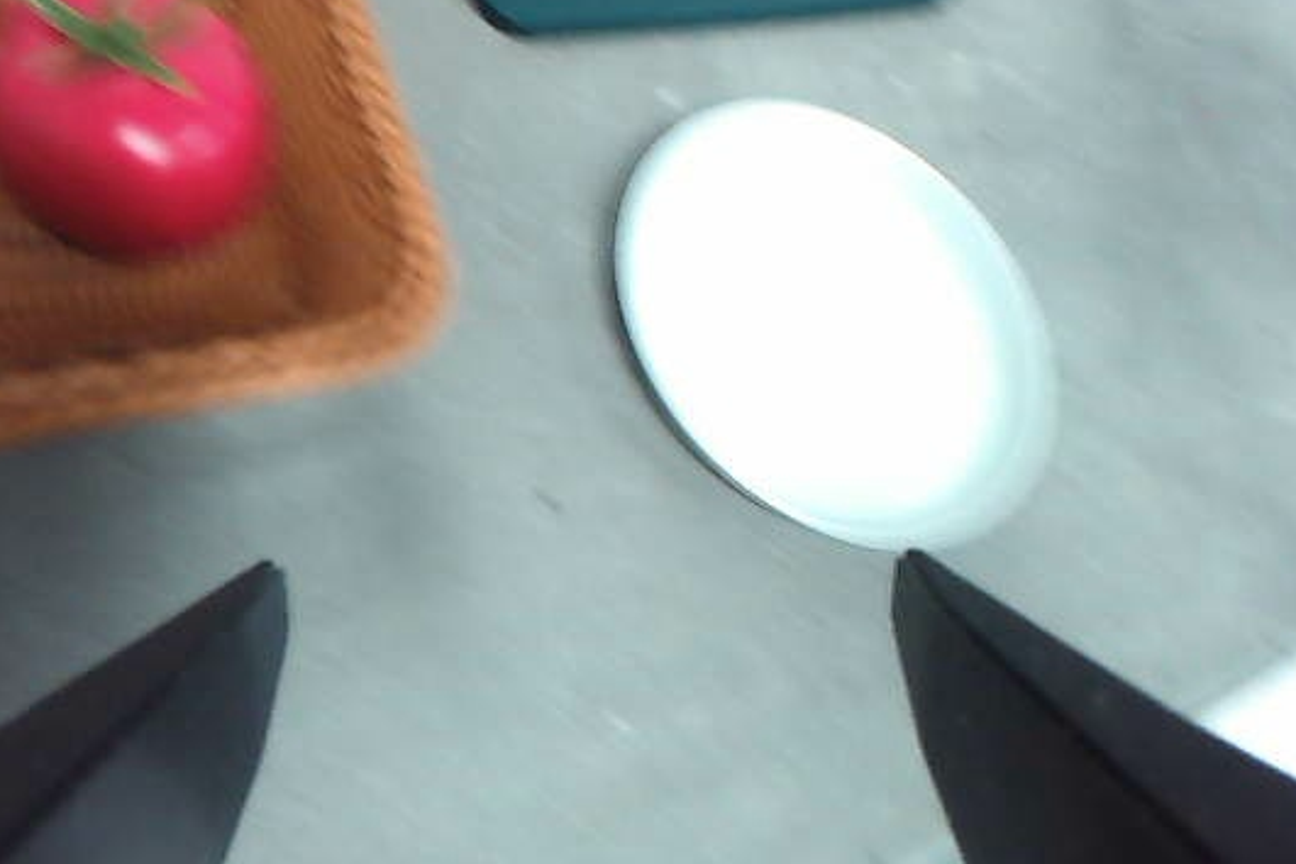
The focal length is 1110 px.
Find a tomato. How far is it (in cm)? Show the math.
Pixel: (118, 101)
Edge pixels: (49, 228), (187, 3)
Size in pixels = sqrt((187 - 49)^2 + (228 - 3)^2) = 264 px
True size ≈ 7.5 cm
Distance = focal length * true size / size in pixels = 1110 * 7.5 / 264 = 31.5 cm
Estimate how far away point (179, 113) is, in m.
0.301
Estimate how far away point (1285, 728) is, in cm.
45.2
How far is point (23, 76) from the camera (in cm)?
29.9
